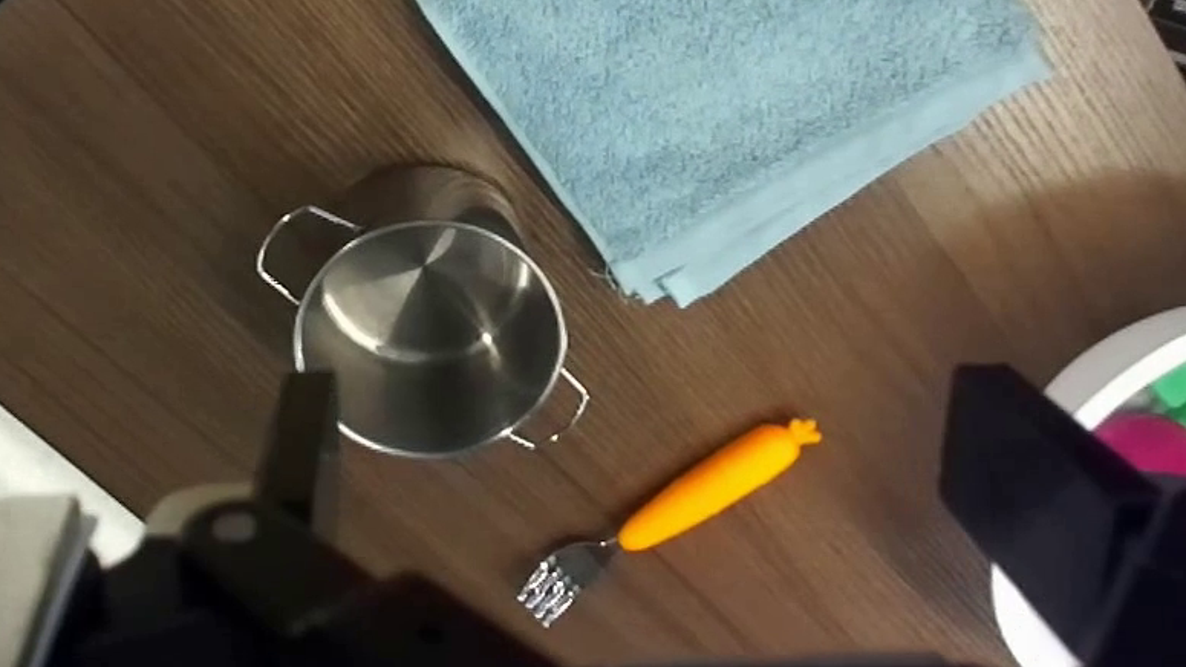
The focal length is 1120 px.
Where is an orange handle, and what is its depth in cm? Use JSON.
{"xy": [761, 453], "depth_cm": 47.6}
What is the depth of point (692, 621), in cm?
53.6
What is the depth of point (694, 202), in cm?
41.6
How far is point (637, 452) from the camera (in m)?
0.490
